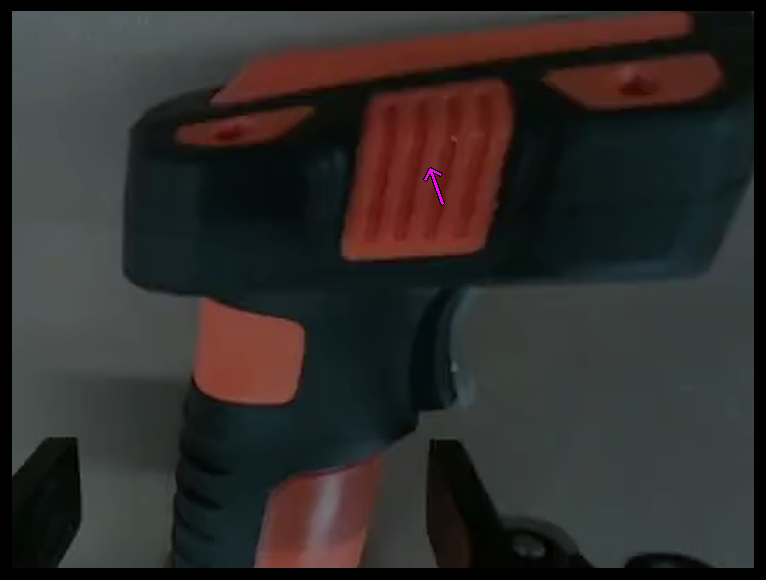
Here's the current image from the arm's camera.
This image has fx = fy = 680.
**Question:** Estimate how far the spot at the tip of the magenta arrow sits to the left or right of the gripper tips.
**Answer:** Roughly 2.8 centimetres to the right for the spot at the tip of the magenta arrow.

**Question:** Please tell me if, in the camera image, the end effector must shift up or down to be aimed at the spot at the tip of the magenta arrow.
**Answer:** Up.

